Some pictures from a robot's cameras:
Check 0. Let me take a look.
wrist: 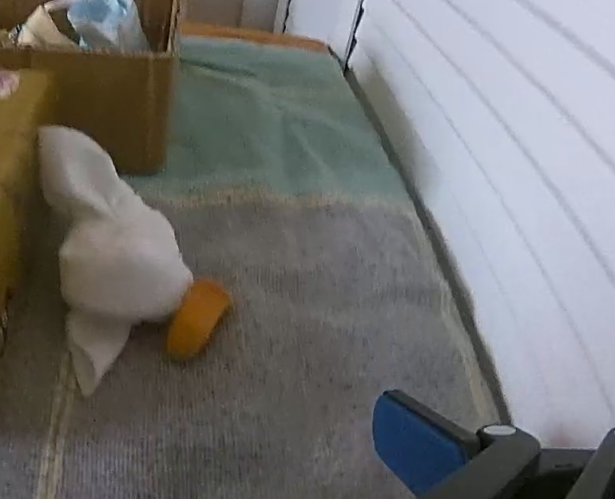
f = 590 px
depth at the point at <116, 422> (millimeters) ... 168
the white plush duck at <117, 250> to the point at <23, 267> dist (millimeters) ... 39
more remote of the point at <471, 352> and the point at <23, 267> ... point at <471, 352>
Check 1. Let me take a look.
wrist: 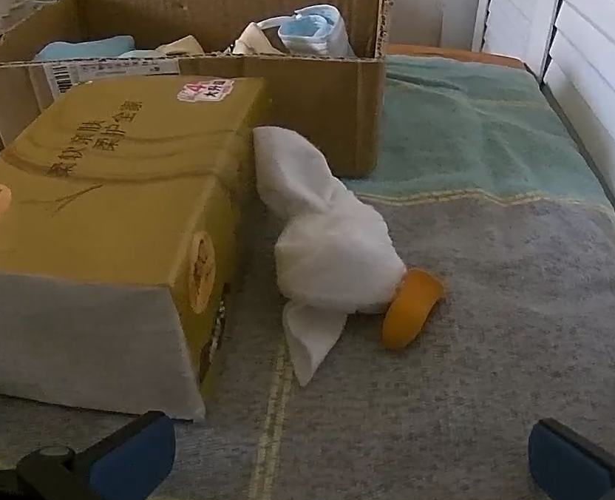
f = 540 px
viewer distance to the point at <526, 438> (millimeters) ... 151
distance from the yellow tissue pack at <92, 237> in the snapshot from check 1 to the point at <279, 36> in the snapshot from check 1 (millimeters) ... 170
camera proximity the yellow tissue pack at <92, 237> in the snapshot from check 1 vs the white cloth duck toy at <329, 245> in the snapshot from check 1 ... yellow tissue pack
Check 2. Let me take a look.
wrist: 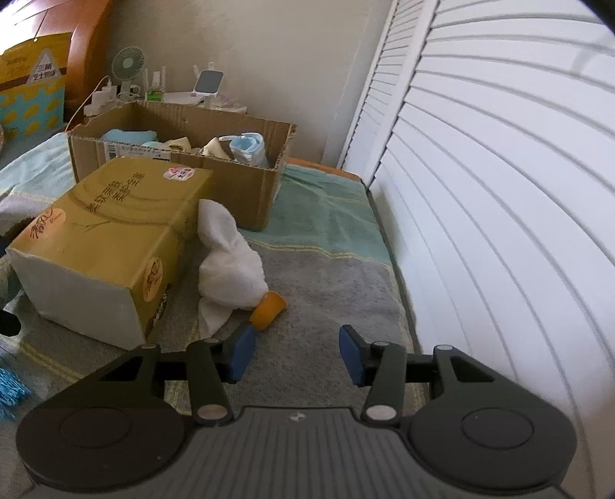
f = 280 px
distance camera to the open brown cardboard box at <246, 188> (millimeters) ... 225
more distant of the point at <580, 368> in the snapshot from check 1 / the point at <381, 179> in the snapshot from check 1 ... point at <381, 179> in the snapshot from check 1
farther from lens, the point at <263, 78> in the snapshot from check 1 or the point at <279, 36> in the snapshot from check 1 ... point at <279, 36> in the snapshot from check 1
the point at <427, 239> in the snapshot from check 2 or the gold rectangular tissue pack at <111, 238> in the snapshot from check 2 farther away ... point at <427, 239> in the snapshot from check 2
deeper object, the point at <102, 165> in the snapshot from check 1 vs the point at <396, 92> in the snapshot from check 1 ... point at <396, 92> in the snapshot from check 1
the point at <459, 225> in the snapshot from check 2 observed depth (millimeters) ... 190
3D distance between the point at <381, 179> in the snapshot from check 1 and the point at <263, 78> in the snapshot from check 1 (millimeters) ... 78
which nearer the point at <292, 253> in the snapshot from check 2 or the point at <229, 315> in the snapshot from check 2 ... point at <229, 315> in the snapshot from check 2
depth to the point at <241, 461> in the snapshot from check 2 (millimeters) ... 41
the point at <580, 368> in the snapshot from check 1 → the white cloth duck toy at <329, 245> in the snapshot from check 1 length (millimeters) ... 96
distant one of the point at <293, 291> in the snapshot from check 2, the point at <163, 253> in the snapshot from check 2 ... point at <293, 291> in the snapshot from check 2
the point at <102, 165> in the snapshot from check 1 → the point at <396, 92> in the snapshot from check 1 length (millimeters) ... 224
